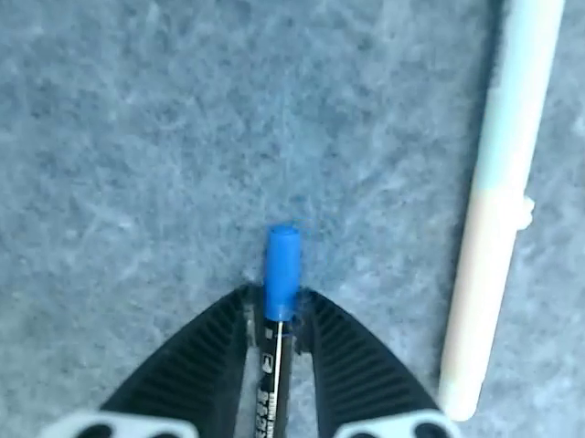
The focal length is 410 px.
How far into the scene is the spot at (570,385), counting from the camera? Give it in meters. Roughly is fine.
0.13 meters
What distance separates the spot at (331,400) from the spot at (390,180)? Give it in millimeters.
56 millimeters
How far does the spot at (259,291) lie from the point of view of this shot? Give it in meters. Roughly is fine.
0.12 meters
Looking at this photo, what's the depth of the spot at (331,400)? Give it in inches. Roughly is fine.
3 inches
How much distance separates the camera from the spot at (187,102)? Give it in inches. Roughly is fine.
4 inches
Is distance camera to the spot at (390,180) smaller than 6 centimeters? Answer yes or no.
No
